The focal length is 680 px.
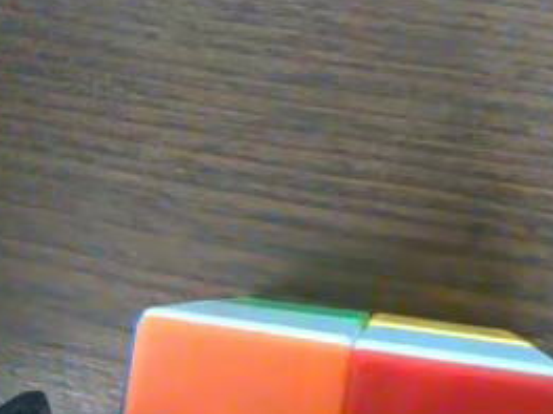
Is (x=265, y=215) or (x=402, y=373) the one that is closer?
(x=402, y=373)

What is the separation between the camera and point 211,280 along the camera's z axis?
12.9cm

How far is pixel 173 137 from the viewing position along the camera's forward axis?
0.438 ft

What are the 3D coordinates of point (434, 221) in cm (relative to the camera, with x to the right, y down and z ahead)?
(2.9, 0.3, 12.3)

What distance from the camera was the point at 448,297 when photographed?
121mm

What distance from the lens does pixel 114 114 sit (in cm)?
13.6

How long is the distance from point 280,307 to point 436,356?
37 mm

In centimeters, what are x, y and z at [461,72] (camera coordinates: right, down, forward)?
(3.5, -2.5, 12.4)

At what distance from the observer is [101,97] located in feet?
0.449

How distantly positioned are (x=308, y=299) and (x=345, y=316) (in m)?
0.015

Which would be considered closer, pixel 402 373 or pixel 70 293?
pixel 402 373

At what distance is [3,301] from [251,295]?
0.160 feet

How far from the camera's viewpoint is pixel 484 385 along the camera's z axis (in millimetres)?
71

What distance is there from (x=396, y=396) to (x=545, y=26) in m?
0.082

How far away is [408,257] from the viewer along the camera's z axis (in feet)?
0.404

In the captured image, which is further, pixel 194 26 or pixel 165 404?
pixel 194 26

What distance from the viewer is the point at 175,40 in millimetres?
135

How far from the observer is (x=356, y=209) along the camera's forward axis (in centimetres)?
12.6

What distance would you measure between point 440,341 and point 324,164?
0.170 feet

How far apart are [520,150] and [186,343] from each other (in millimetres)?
75

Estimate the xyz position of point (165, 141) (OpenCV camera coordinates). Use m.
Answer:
(-0.021, -0.013, 0.134)
